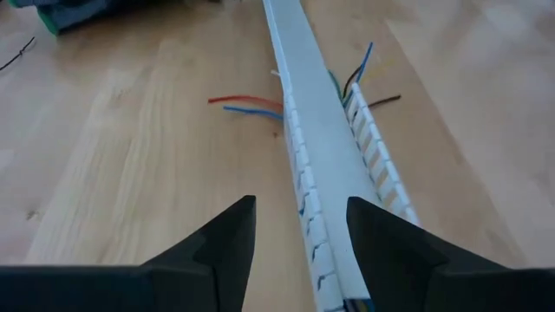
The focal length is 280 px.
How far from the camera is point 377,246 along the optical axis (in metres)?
0.08

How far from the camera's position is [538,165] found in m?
0.21

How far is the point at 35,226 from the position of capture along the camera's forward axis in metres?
0.18

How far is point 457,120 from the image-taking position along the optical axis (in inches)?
9.40

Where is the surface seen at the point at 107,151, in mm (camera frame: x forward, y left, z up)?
(213, 132, 5)

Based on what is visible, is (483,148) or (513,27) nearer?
(483,148)

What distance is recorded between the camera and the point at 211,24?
322mm

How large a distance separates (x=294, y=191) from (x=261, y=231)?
3.5 centimetres

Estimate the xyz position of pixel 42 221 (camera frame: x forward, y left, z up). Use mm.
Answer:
(179, 153, -41)

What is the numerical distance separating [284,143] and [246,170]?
37 mm

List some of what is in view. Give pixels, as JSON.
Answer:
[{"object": "cables", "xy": [251, 110]}]

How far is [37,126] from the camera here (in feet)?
0.74

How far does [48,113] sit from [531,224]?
0.38 meters

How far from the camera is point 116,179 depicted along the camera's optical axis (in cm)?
19.8

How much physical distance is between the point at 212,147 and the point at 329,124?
91 millimetres

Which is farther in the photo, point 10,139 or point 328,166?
point 10,139

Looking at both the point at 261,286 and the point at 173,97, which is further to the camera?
the point at 173,97

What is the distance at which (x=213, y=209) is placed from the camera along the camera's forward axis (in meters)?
0.19
